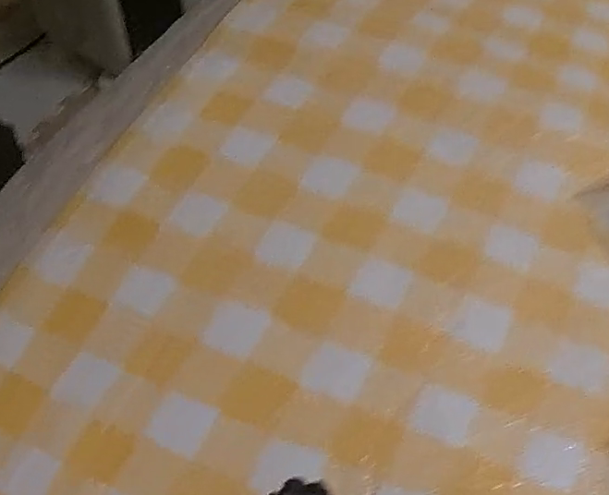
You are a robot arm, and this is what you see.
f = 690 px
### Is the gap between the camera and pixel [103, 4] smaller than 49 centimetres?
no

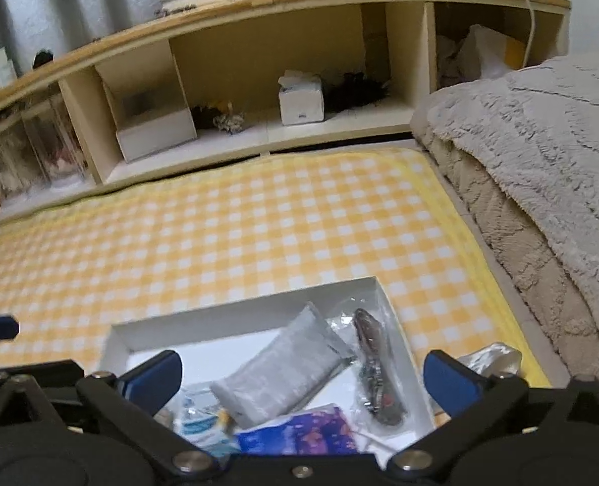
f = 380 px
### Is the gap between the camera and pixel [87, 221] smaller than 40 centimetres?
no

